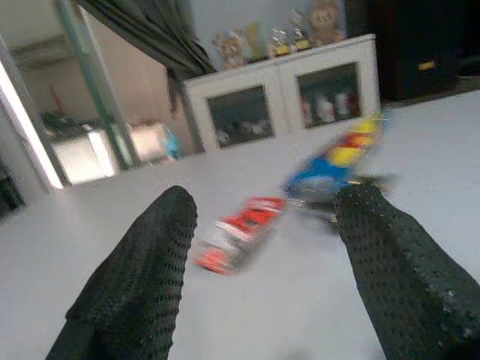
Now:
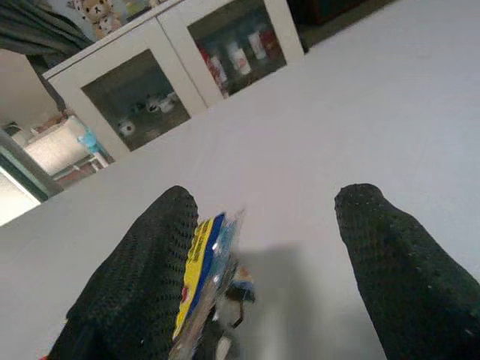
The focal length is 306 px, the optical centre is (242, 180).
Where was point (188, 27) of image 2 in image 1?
[298, 77]
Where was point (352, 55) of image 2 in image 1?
[431, 115]
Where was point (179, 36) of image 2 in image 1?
[288, 82]
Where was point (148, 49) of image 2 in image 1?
[262, 86]
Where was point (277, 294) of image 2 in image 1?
[388, 194]
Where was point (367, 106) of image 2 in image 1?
[441, 138]
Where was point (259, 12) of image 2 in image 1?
[352, 79]
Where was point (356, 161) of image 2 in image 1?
[433, 157]
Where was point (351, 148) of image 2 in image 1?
[429, 153]
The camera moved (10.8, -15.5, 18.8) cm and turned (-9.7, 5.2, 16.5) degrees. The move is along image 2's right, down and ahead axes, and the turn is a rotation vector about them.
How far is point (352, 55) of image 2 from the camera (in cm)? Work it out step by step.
Match in image 1: (431, 115)
Lens distortion: small
Corrected for the turn = (431, 115) rotated by (9.7, -5.2, -16.5) degrees = (372, 14)
Parallax in y = 14 − 55 = -41 px
Pixels from centre = 14 − 180 = -166 px
Depth = (focal length × move down − pixels from centre × move ahead) / parallax = (306 × (-15.5) − (-166) × 18.8) / (-41) = (-4743 − (-3120.8)) / (-41) = -1622.2 / (-41) = 39.6 cm
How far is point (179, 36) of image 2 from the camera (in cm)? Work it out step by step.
Match in image 1: (288, 82)
Lens distortion: small
Corrected for the turn = (288, 82) rotated by (9.7, -5.2, -16.5) degrees = (223, 17)
Parallax in x = 223 − 179 = 44 px
Pixels from centre = 223 − 242 = -19 px
Depth = (focal length × move right − pixels from centre × move ahead) / parallax = (306 × 10.8 − (-19) × 18.8) / 44 = (3304.8 − (-357.2)) / 44 = 3662 / 44 = 83.2 cm
